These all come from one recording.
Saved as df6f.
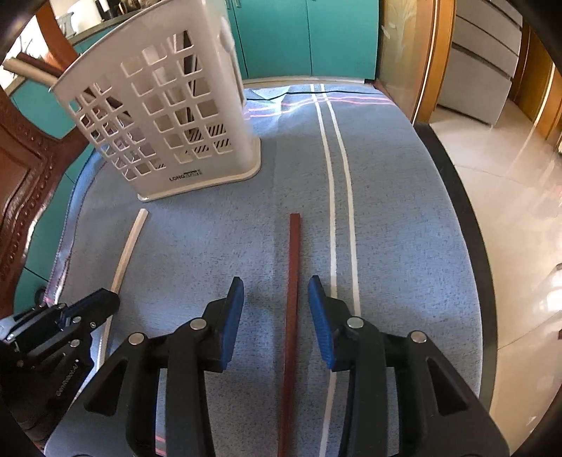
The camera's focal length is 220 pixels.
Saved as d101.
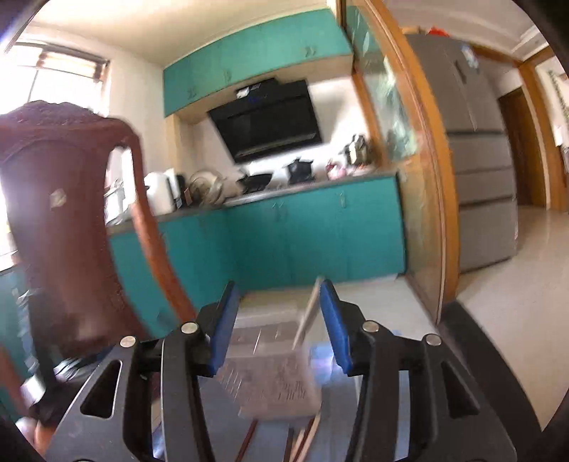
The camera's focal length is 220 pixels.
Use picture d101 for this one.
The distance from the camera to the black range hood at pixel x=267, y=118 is 168.3 cm.
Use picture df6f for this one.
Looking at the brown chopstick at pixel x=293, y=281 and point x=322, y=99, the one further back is point x=322, y=99.
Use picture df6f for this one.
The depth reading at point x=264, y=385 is 9.6 cm.
